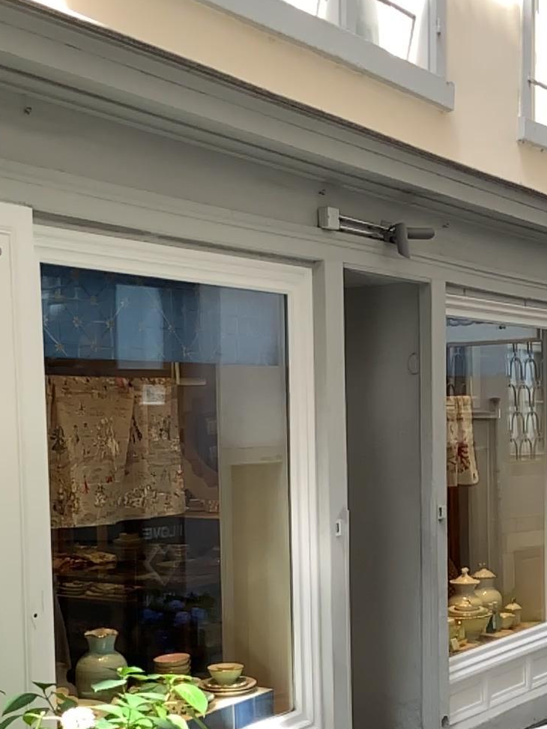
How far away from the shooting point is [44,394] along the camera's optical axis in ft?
12.9

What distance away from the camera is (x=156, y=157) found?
4.28 m

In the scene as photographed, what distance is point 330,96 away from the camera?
4.99m

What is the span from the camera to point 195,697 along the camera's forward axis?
123 inches

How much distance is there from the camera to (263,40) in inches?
190

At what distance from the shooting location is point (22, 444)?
3731 mm

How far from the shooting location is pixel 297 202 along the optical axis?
4946mm

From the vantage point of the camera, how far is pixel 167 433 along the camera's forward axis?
485 centimetres

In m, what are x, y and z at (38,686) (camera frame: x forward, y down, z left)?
(3.50, 0.95, 0.70)

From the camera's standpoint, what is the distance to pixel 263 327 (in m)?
4.94
